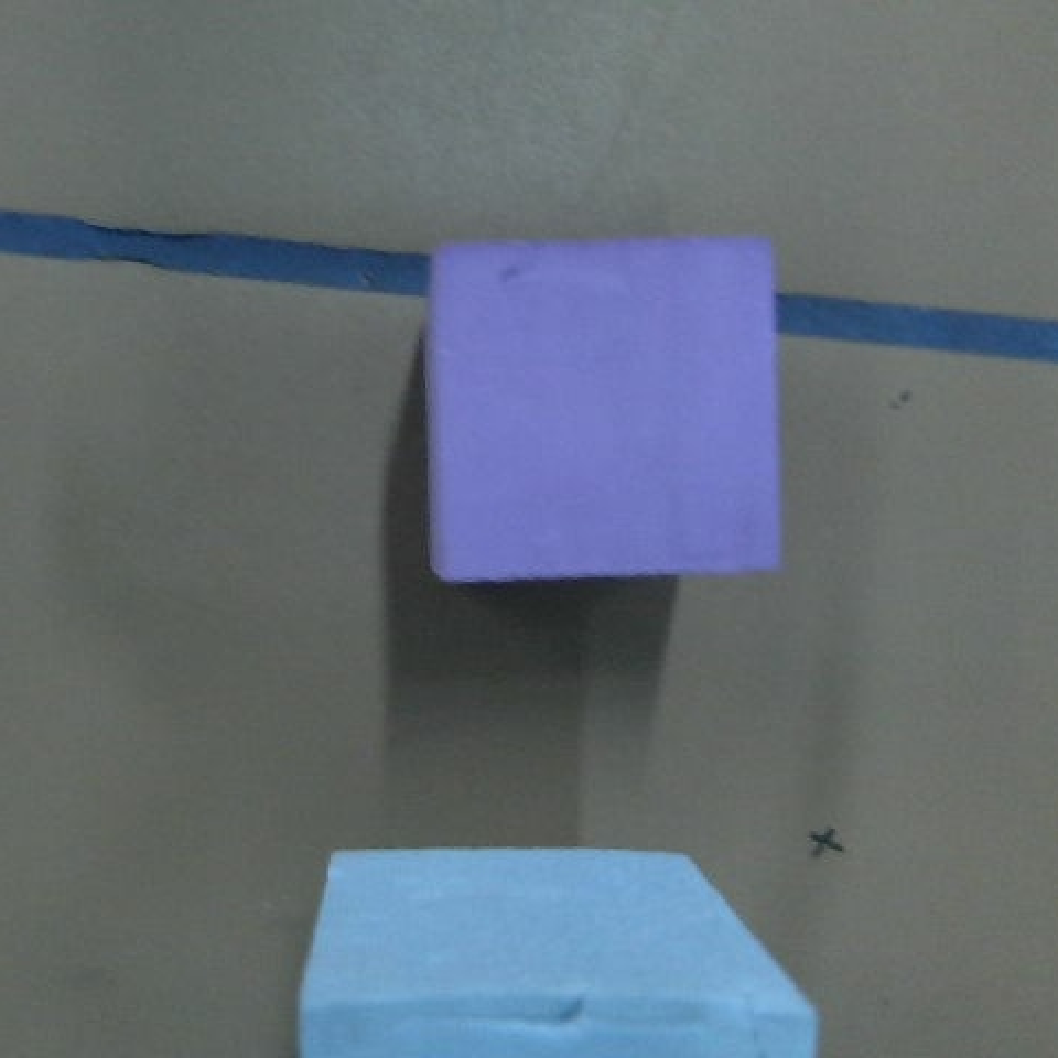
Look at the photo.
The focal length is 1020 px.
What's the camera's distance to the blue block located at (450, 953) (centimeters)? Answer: 13.0 cm
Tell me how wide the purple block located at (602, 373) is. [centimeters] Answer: 6.1 cm
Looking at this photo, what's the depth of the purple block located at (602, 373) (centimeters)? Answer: 17.8 cm
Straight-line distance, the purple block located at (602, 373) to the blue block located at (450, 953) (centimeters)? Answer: 9.8 cm
